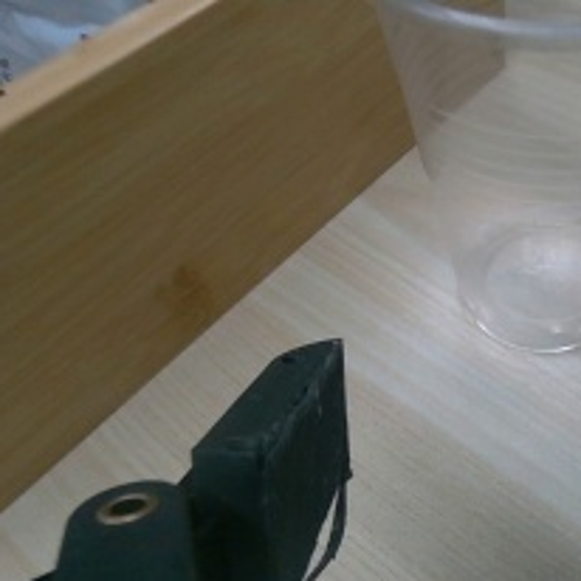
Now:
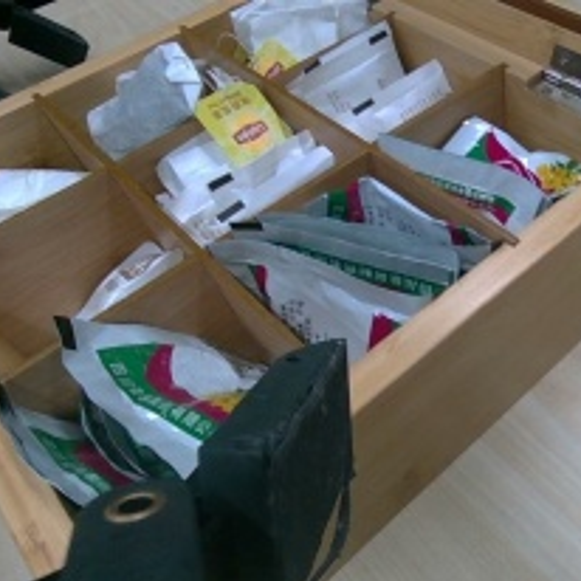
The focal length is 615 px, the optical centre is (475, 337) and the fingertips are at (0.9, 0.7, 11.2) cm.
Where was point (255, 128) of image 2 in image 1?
out of view
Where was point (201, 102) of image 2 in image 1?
out of view
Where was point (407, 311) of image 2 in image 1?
[107, 20]
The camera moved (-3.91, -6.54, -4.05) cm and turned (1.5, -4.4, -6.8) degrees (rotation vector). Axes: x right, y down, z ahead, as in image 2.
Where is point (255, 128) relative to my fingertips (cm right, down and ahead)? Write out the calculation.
In image 1: out of view, so can't triangulate
Depth ~ 24.5 cm
Right of the camera = (x - centre x) * depth / focal length = (255 - 475) * 24.5 / 615 = -8.8 cm
Down from the camera = (y - centre y) * depth / focal length = (128 - 337) * 24.5 / 615 = -8.3 cm
From the fingertips = (right, down, depth) - fingertips = (-8.8, -8.3, 24.5) - (0.9, 0.7, 11.2) = (-9.7, -9.0, 13.3) cm
Between the fingers? no
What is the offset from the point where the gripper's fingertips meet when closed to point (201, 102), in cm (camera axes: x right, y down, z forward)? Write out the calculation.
In image 1: out of view, so can't triangulate
Depth ~ 23.8 cm
Right of the camera = (x - centre x) * depth / focal length = (201 - 475) * 23.8 / 615 = -10.6 cm
Down from the camera = (y - centre y) * depth / focal length = (102 - 337) * 23.8 / 615 = -9.1 cm
From the fingertips = (right, down, depth) - fingertips = (-10.6, -9.1, 23.8) - (0.9, 0.7, 11.2) = (-11.5, -9.8, 12.6) cm
Between the fingers? no
